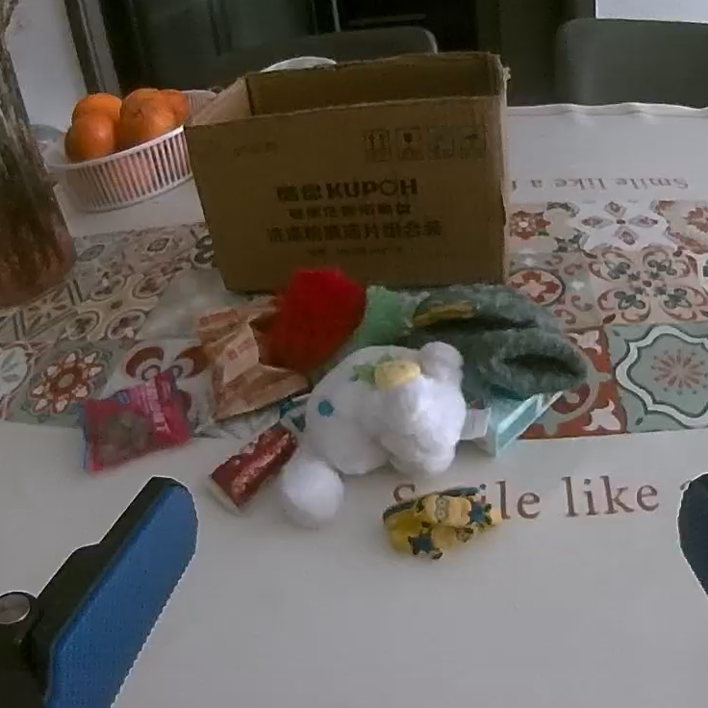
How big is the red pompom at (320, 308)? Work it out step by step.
Actual size ≈ 7.1 cm
Endpoints: (288, 367), (341, 271)
Size in pixels = √((341 − 288)² + (367 − 271)²) = 110 px
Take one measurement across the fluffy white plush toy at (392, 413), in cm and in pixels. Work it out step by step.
Actual size ≈ 10.2 cm
Endpoints: (291, 458), (460, 384)
Size in pixels = √((460 − 291)² + (458 − 384)²) = 184 px
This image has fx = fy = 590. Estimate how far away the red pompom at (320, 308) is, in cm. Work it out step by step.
Depth = focal length × actual size ÷ size in pixels = 590 × 7.1 ÷ 110 = 38.1 cm
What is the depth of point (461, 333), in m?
0.343
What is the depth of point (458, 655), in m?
0.245
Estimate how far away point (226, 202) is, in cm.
43.0
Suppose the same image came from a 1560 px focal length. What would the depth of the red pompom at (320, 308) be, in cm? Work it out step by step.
Depth = focal length × actual size ÷ size in pixels = 1560 × 7.1 ÷ 110 = 100.7 cm
